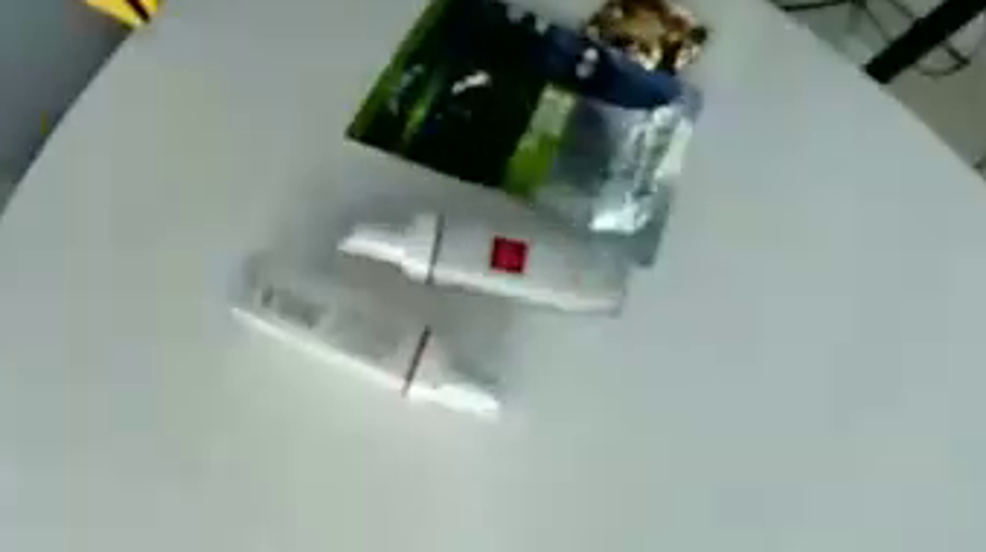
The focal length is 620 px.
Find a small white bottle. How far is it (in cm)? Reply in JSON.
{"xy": [533, 265], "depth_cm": 25.2}
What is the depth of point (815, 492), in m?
0.302
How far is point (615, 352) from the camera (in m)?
0.285
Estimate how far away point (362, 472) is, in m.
0.245
